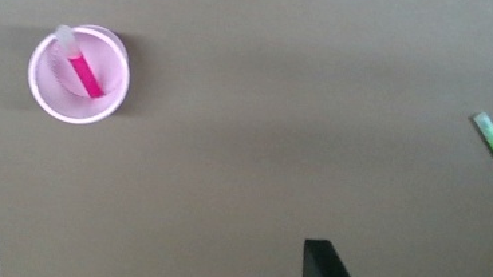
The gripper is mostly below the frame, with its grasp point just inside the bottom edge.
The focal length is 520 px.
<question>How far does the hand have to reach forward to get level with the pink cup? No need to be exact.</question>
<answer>Roughly 15in.</answer>
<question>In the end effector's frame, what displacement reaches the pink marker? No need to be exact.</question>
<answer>Left by 4in / up by 3in / forward by 12in.</answer>
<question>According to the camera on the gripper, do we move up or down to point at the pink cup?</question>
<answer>Up.</answer>
